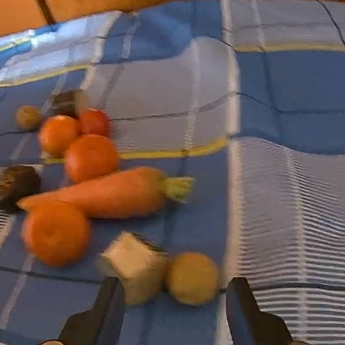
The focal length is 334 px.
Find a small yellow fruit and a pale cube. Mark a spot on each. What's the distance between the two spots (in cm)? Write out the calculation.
Small yellow fruit: at (192, 278), depth ≈ 15.8 cm
Pale cube: at (134, 264), depth ≈ 15.8 cm
Difference in the image plane ≈ 2.9 cm
Depth difference = 15.8 - 15.8 = 0.0 cm
Distance = sqrt(difference in the image plane^2 + depth difference^2) = sqrt(2.9^2 + 0.0^2) = 2.9 cm
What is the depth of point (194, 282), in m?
0.16
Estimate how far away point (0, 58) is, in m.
0.50
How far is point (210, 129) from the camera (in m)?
0.25
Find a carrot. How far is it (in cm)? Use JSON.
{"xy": [106, 193], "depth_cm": 20.5}
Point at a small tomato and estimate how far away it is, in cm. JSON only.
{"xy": [95, 123], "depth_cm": 26.5}
